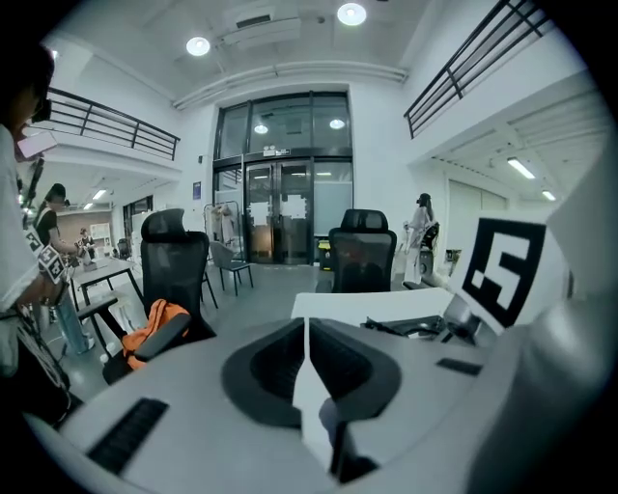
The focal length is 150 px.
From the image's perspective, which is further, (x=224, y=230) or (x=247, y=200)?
(x=247, y=200)

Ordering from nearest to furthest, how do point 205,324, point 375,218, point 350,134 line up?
point 205,324
point 375,218
point 350,134

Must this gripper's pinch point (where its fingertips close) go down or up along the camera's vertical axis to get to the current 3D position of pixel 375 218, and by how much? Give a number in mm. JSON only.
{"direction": "up", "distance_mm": 257}

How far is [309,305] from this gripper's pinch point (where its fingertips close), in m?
0.429

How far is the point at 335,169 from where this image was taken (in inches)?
119.62

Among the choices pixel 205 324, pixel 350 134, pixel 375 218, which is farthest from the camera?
pixel 350 134

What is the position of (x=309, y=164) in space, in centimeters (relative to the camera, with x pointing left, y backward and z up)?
(-5.9, -304.0, 184.0)

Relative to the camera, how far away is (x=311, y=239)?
10.807ft

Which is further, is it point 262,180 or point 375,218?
point 262,180

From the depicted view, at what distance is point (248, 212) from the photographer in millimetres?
3347

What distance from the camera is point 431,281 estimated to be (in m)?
2.283

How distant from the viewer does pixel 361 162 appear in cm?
266.5

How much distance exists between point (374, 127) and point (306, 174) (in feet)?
6.040

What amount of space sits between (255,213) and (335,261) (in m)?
2.836

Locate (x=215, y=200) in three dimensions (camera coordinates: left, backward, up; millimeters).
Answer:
(2369, -3359, 1196)

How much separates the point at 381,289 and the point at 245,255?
317.3 centimetres

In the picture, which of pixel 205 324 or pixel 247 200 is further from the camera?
pixel 247 200

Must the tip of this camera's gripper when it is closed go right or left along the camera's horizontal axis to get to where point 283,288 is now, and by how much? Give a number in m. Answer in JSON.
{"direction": "left", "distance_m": 0.391}

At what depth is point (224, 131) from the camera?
308.6 centimetres

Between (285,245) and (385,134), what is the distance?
133.49 inches

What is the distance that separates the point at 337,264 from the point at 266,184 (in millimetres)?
2915

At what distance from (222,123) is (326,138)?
2985 millimetres

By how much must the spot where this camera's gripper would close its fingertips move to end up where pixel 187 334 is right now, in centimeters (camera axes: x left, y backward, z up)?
(60.9, -43.8, -39.4)

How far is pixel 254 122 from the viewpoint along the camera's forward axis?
297.2cm

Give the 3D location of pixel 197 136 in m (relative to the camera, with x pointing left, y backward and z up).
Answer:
(2.875, -2.754, 2.889)

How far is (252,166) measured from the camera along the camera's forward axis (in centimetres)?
314.8

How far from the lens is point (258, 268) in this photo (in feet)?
10.439
